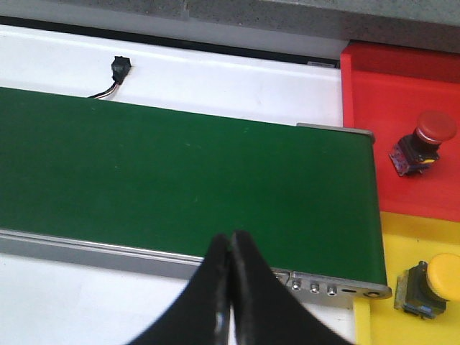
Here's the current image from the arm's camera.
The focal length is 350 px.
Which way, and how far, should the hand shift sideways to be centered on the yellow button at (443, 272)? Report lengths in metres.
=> right 0.166 metres
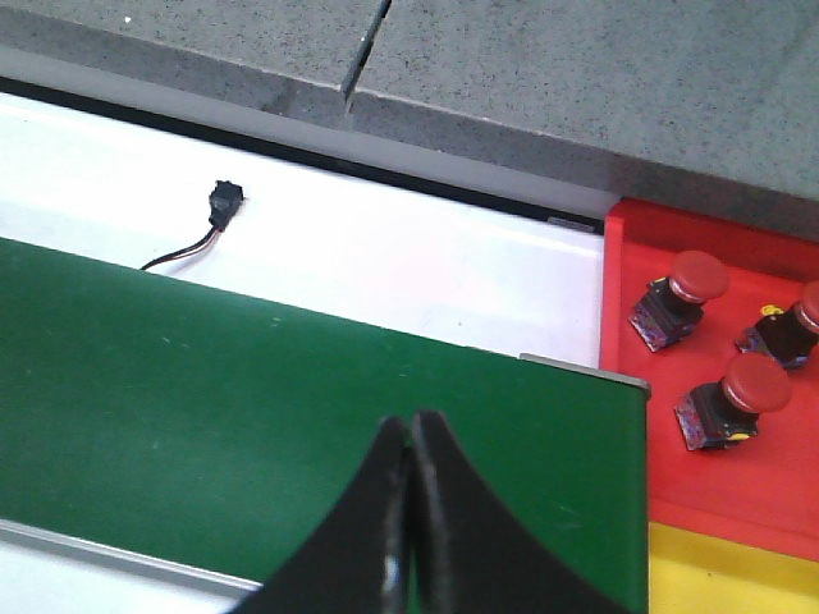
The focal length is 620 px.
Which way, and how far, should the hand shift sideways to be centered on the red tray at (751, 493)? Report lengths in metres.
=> right 0.220 metres
